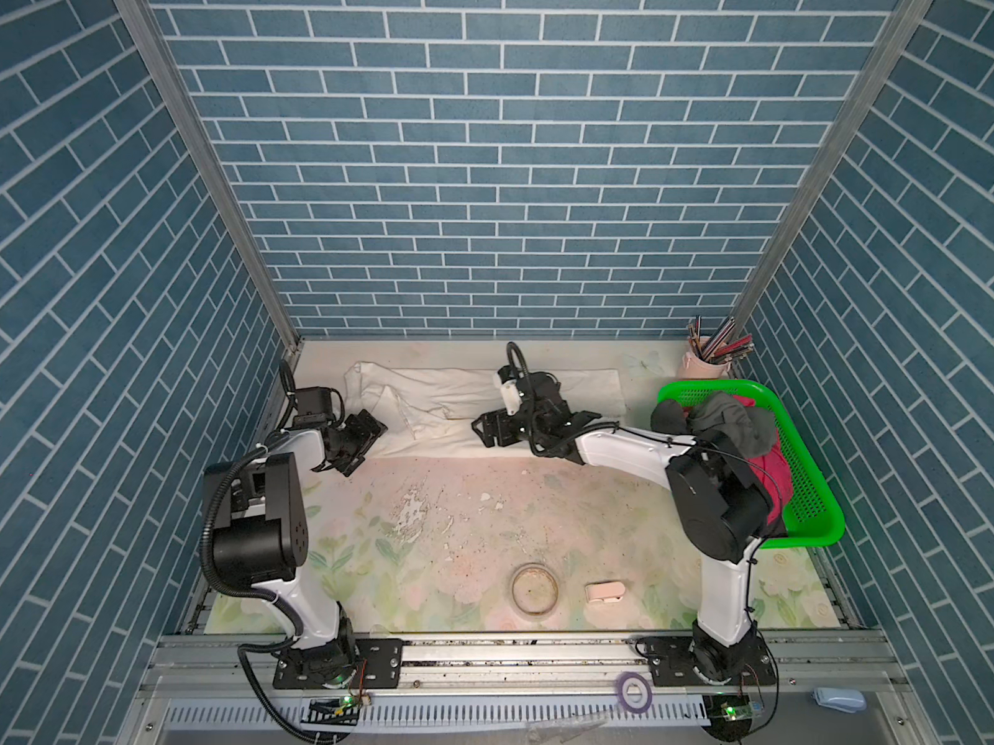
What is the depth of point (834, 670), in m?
0.755
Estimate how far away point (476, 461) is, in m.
1.001
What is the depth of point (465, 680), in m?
0.746
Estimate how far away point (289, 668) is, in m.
0.744
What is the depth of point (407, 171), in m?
0.921
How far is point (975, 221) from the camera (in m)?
0.632
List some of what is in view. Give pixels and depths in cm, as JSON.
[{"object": "pink eraser block", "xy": [596, 591], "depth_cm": 79.9}, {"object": "pale blue computer mouse", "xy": [844, 699], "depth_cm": 70.6}, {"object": "aluminium base rail", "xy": [594, 663], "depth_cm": 76.7}, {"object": "coloured pencils bundle", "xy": [719, 344], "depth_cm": 107.1}, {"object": "pink pencil cup", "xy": [691, 367], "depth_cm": 106.5}, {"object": "purple tape roll", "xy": [625, 680], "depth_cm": 73.0}]
